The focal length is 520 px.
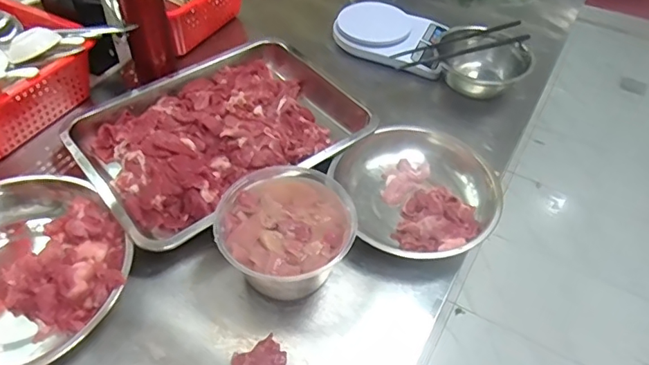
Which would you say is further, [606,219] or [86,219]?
[606,219]

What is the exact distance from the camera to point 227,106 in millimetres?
688

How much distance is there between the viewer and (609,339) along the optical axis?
139.8 centimetres

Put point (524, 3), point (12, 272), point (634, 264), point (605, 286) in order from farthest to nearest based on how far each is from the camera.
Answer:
point (634, 264)
point (605, 286)
point (524, 3)
point (12, 272)

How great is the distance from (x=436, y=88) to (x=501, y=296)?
87.5 cm

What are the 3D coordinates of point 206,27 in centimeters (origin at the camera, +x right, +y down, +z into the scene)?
(-19.5, -25.7, 85.6)

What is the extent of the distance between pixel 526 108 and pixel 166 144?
0.54 metres

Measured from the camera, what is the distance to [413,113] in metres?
0.77

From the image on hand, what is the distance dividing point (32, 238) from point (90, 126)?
0.528ft

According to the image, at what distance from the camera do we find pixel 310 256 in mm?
508

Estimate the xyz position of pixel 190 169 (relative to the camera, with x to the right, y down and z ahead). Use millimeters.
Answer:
(-155, -16, 599)

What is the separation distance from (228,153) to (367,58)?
12.10 inches

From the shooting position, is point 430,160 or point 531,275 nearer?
point 430,160

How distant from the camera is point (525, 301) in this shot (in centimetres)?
146.9

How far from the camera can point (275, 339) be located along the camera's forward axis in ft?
1.72

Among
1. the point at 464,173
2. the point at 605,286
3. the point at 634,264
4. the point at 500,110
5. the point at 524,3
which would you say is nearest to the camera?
the point at 464,173

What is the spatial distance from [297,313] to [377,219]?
6.16 inches

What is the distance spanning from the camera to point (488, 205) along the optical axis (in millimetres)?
600

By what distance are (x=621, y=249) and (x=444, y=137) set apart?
1447mm

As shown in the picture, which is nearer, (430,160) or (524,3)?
(430,160)

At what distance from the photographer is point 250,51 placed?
0.80 meters

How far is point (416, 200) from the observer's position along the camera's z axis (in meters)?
0.63

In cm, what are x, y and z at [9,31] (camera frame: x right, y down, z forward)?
(-45.4, -21.8, 74.6)
